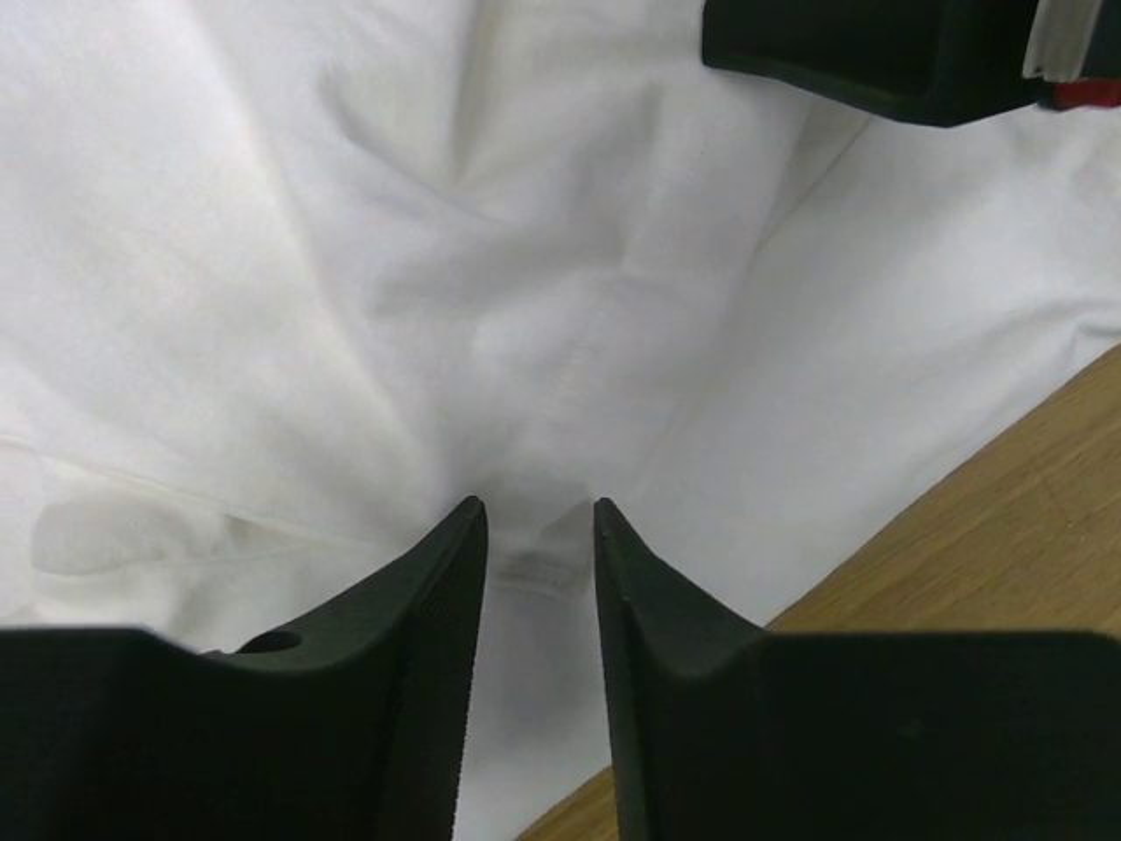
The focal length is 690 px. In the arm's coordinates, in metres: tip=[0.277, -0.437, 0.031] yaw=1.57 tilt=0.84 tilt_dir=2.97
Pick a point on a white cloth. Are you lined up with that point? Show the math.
White cloth: at (356, 263)
Spot straight below the gripper: (530, 508)
Offset right in the image ≈ -0.037 m
Offset up in the image ≈ 0.053 m
Image right, in the arm's axes = (cos(yaw), sin(yaw)) = (cos(1.57), sin(1.57)) = (0.001, 1.000)
Image up, in the arm's axes = (-sin(yaw), cos(yaw)) = (-1.000, 0.001)
Move = offset right × image right + offset up × image up = -0.037 × (0.001, 1.000) + 0.053 × (-1.000, 0.001) = (-0.053, -0.037) m
Goal = tip + move = (0.277, -0.437) + (-0.053, -0.037) = (0.224, -0.474) m
Length of the move = √((-0.053)² + (-0.037)²) = 0.065 m
Lined up (within 0.02 m)? 0.065 ≥ 0.02, so no
